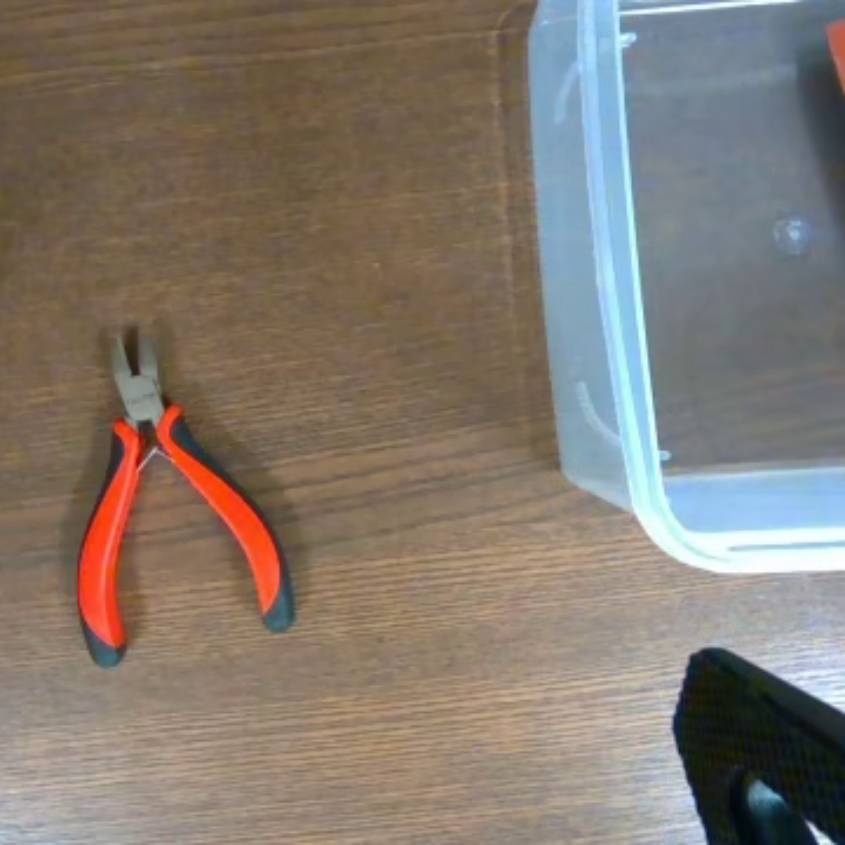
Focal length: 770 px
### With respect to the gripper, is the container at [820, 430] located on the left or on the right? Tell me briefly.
Right, as far as I can tell.

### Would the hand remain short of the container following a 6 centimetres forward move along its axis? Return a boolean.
True

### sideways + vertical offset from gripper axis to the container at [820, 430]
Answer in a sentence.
Move 17.0 centimetres to the right and 4.4 centimetres down.

